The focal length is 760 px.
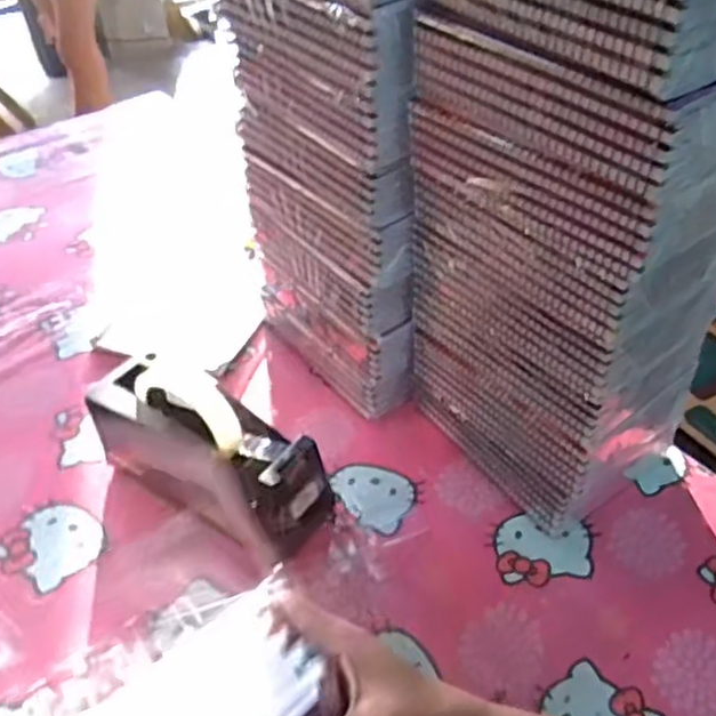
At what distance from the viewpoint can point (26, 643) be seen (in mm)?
607

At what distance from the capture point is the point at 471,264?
0.565m

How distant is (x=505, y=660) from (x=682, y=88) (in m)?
0.412

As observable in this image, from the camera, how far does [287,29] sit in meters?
0.544

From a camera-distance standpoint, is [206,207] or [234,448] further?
[206,207]

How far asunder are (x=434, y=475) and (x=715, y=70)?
431 mm

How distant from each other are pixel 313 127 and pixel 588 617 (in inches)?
17.23

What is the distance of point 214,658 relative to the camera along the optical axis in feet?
1.136

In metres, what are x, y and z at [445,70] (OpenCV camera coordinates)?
(0.056, -0.184, 0.475)

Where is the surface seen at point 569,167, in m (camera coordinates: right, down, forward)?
(0.125, -0.113, 0.433)

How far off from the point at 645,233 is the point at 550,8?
13.4cm

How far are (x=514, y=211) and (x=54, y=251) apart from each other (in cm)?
67.7

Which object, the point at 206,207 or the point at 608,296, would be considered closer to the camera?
the point at 608,296

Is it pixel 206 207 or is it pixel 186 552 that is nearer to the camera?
pixel 186 552

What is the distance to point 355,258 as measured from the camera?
24.49 inches

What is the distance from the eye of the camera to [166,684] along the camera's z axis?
0.344 m

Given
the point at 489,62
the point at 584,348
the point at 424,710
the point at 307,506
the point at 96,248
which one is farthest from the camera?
the point at 96,248

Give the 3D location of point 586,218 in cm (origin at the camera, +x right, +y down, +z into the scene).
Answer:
(13.8, -8.4, 44.2)

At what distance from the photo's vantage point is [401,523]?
2.178ft

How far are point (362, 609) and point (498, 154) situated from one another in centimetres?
36.4

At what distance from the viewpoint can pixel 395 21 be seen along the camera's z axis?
485mm

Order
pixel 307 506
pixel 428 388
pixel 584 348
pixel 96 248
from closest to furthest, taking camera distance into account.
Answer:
pixel 584 348, pixel 307 506, pixel 428 388, pixel 96 248

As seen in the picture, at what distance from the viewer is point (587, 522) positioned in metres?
0.649
